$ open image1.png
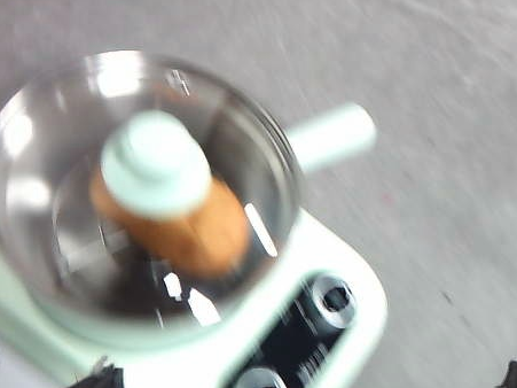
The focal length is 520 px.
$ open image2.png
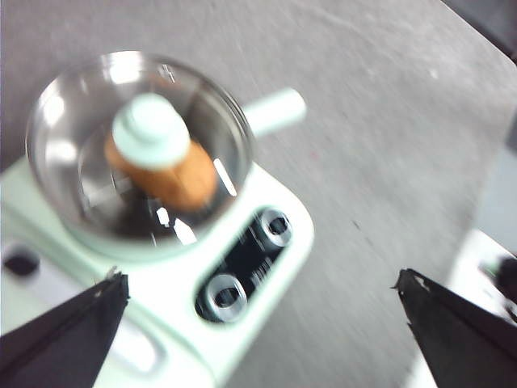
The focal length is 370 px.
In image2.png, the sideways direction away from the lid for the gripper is right.
